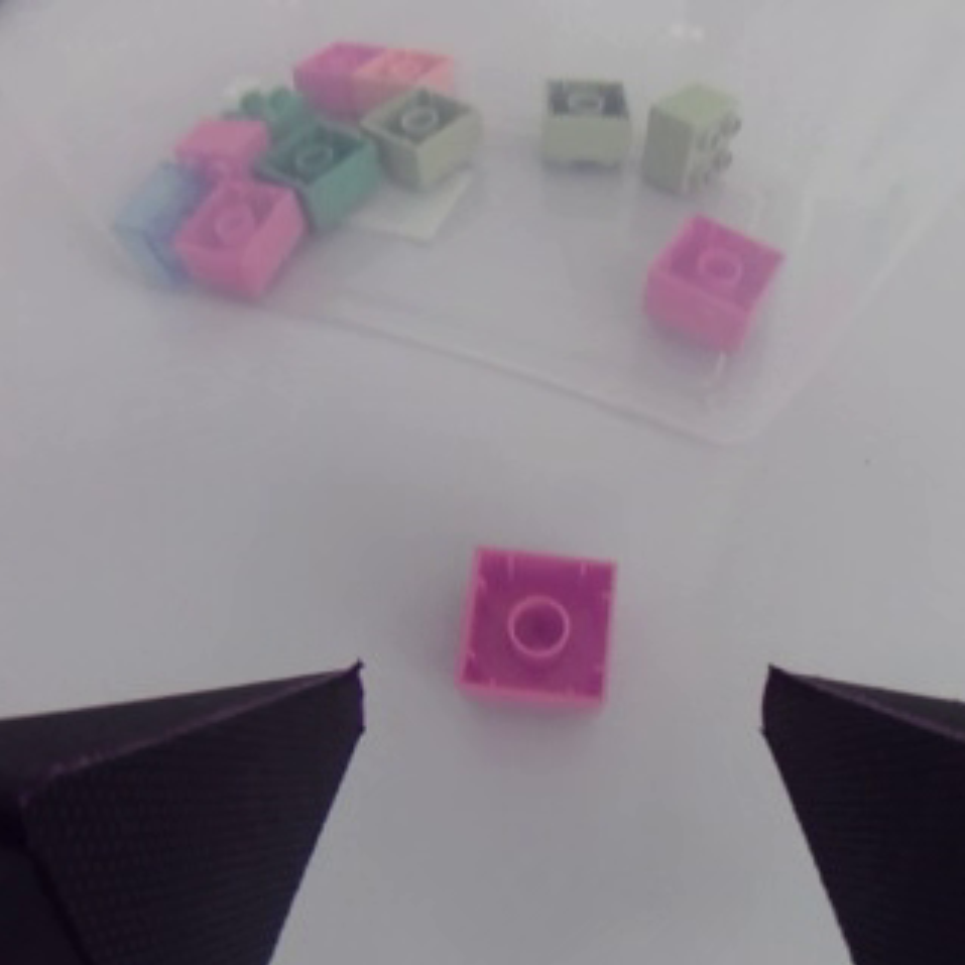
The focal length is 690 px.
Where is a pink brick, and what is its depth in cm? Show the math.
Position in the image: (543, 594)
Opposite edges: (529, 699), (544, 555)
Apparent size = sqrt((544 - 529)^2 + (699 - 555)^2) = 145 px
Real size ≈ 3.2 cm
Depth = focal length * real size / apparent size = 690 * 3.2 / 145 = 15.2 cm
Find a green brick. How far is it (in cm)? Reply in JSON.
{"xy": [346, 167], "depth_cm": 20.2}
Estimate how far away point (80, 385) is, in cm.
18.8
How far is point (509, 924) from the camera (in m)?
0.135
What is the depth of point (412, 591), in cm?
16.7
